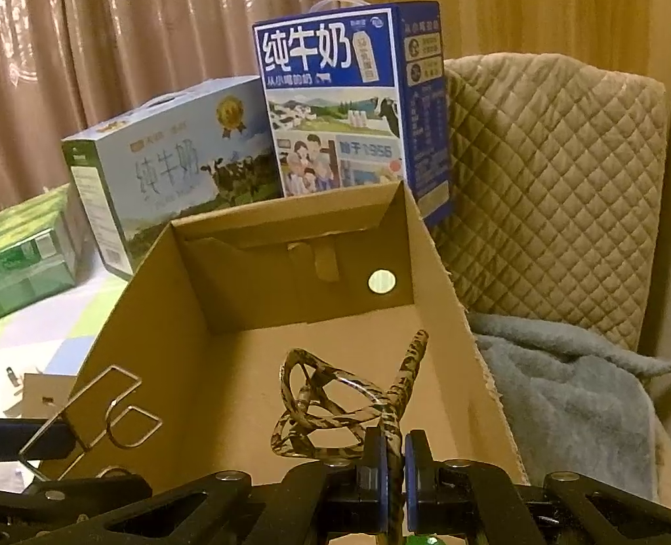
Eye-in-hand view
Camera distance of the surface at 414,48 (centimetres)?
49.1 cm
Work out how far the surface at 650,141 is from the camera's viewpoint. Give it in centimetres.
60.4 cm
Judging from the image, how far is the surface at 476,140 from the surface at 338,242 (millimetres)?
313 mm
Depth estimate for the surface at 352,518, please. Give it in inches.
3.3 in
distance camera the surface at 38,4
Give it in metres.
1.247 m
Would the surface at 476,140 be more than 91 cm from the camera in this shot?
nope
